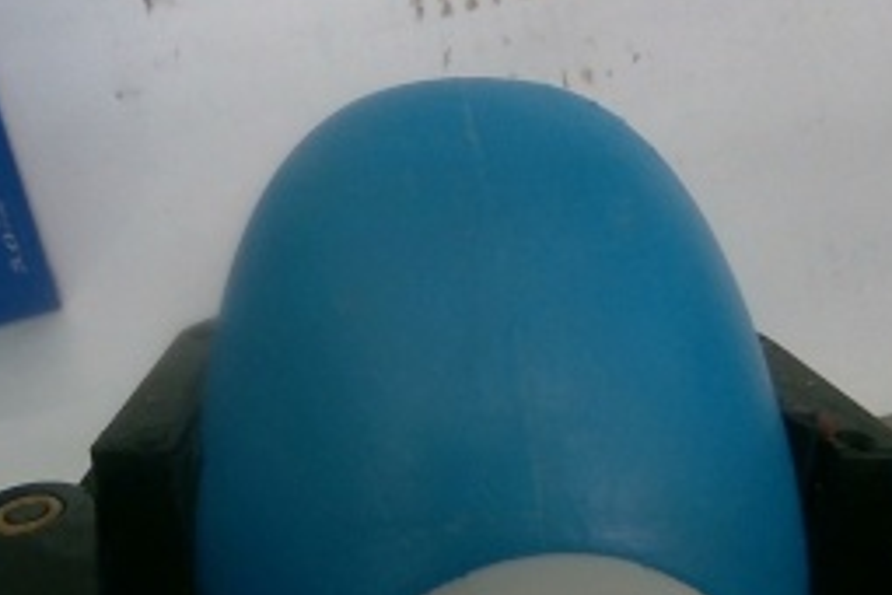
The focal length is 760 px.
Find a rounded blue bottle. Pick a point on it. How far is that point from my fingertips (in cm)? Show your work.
Where the fingertips would meet: at (457, 366), depth ≈ 11.4 cm
Rounded blue bottle: at (491, 393), depth ≈ 7.0 cm
Forward = object depth − fingertip depth = 7.0 − 11.4 = -4.4 cm
Right of the fingertips ≈ 0.0 cm
Down from the fingertips ≈ 0.0 cm
Straight-line distance = √(forward² + right² + down²) = √((-4.4)² + 0.0² + 0.0²) = 4.4 cm
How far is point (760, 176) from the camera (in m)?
0.343
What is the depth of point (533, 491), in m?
0.066
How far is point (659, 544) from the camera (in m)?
0.065
